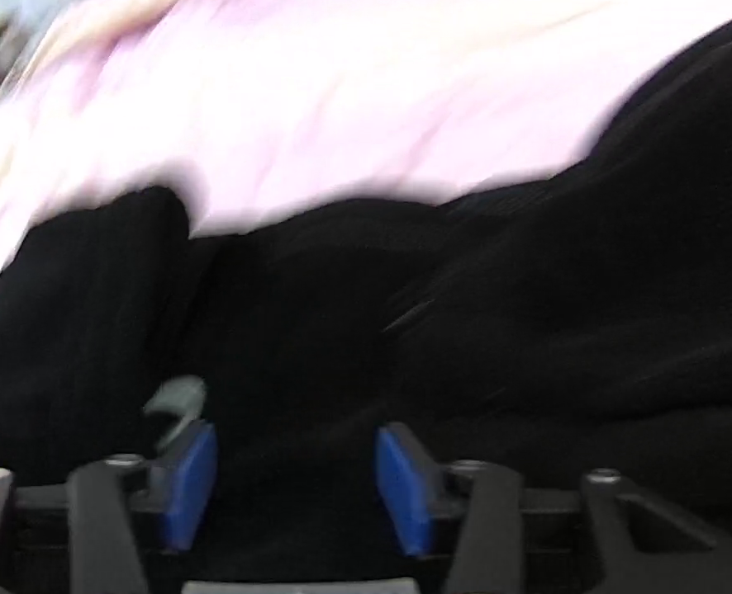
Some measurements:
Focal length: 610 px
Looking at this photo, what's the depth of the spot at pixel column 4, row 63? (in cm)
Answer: 147.6 centimetres
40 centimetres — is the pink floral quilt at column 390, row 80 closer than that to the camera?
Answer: No
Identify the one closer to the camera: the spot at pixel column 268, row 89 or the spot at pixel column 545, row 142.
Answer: The spot at pixel column 545, row 142
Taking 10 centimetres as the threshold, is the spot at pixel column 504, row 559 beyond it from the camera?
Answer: No
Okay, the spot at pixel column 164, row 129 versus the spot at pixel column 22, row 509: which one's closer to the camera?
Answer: The spot at pixel column 22, row 509
